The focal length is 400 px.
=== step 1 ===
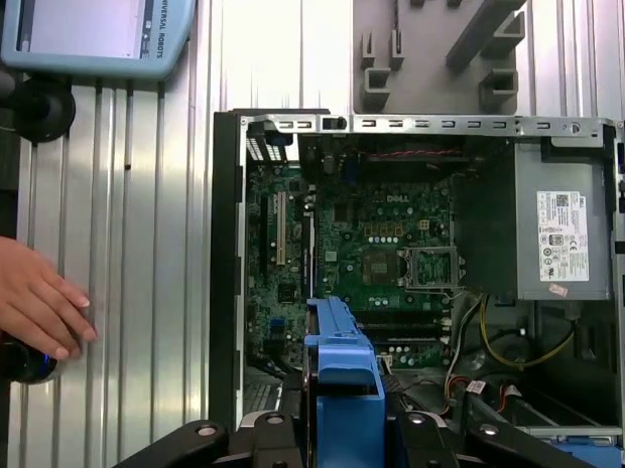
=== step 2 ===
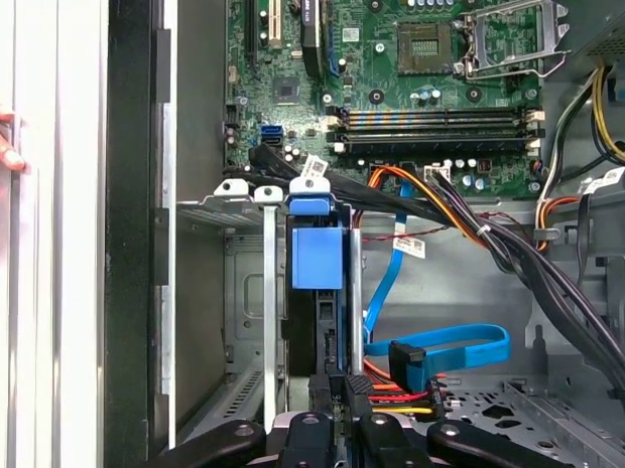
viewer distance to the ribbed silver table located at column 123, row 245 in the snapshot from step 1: 0.499m
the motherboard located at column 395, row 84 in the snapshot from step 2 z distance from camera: 0.317m
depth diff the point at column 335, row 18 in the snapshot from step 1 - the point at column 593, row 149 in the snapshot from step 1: 0.183m
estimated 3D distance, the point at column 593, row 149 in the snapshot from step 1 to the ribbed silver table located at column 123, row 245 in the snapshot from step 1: 0.511m
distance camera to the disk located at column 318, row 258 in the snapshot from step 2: 0.172m
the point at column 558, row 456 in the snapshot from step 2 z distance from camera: 0.206m
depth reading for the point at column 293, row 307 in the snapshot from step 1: 0.476m
